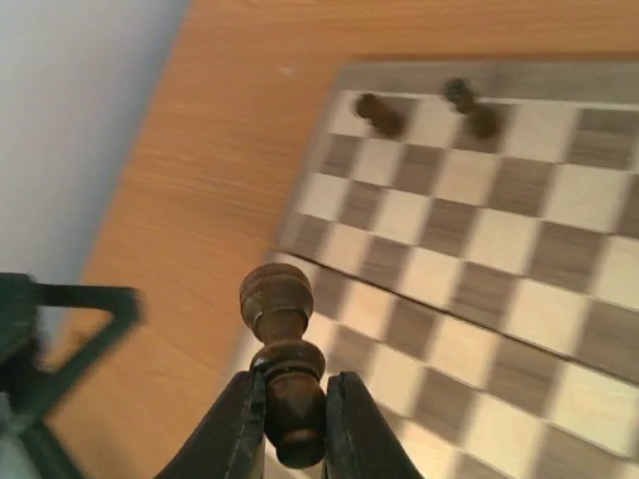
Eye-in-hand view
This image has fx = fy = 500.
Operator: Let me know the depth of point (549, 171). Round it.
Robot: 25 centimetres
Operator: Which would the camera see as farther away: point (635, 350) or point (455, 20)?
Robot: Point (455, 20)
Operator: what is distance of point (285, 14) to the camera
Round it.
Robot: 45 centimetres
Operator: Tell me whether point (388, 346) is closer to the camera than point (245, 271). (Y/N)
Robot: Y
